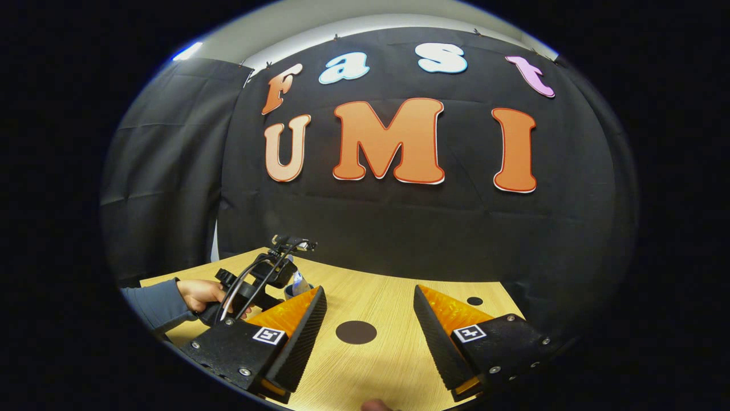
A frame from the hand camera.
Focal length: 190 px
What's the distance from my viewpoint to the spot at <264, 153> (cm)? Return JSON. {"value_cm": 73}
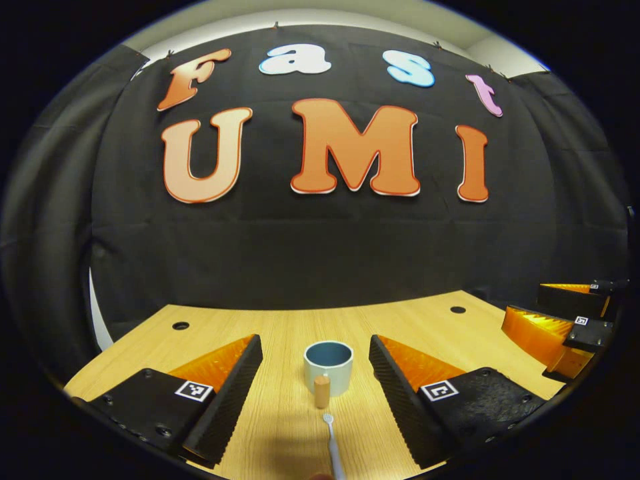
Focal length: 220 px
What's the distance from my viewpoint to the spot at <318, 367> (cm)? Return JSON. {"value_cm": 25}
